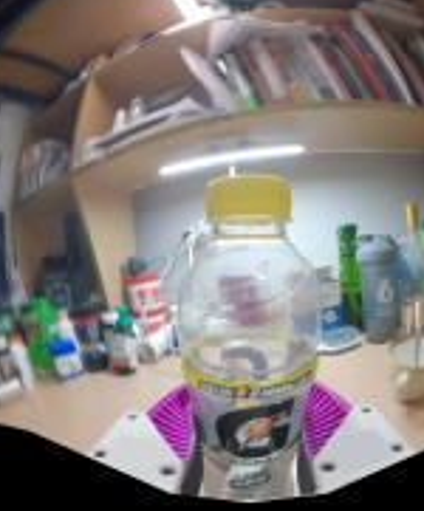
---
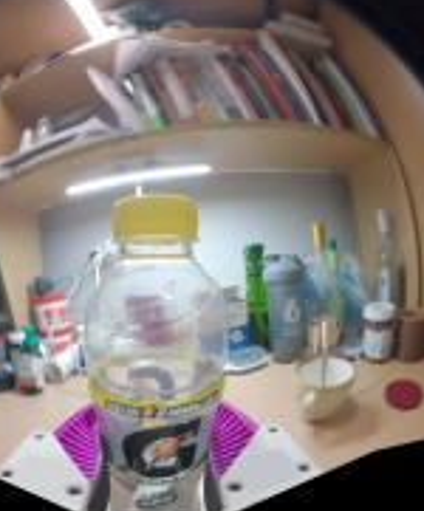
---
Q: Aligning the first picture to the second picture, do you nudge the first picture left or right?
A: left
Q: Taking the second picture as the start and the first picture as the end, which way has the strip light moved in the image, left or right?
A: right
